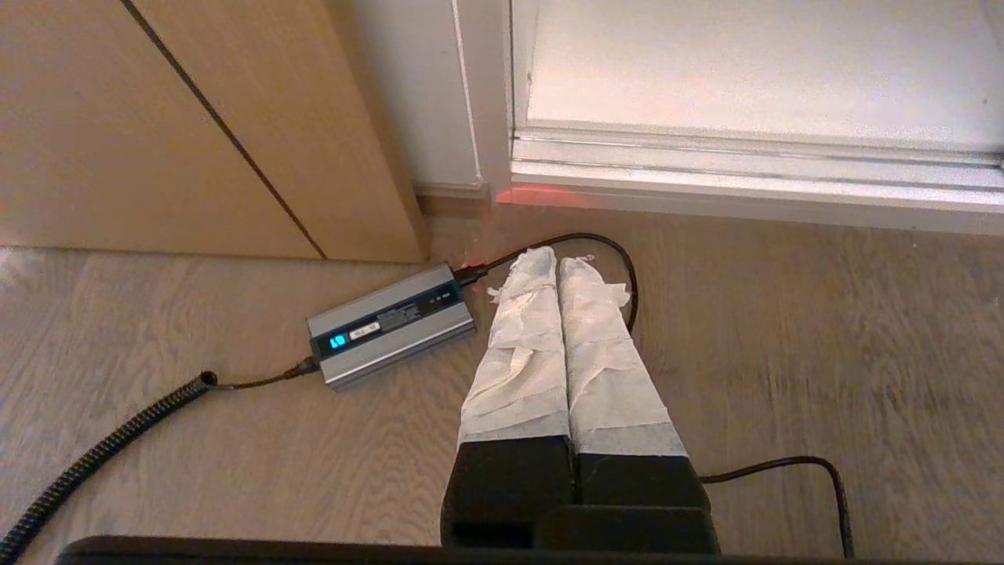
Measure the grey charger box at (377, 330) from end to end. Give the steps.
True span: about 23.0 cm
Endpoints: (313, 357), (462, 295)
Span in the image = sqrt((462 - 313)^2 + (357 - 295)^2) = 161 px
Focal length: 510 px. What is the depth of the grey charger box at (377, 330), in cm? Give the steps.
Depth = focal length * true span / span in the image = 510 * 23.0 / 161 = 72.9 cm
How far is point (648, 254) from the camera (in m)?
0.824
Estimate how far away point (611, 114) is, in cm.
84.0
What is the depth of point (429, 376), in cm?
76.1
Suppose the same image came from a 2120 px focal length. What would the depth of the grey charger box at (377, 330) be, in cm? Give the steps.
Depth = focal length * true span / span in the image = 2120 * 23.0 / 161 = 302.9 cm
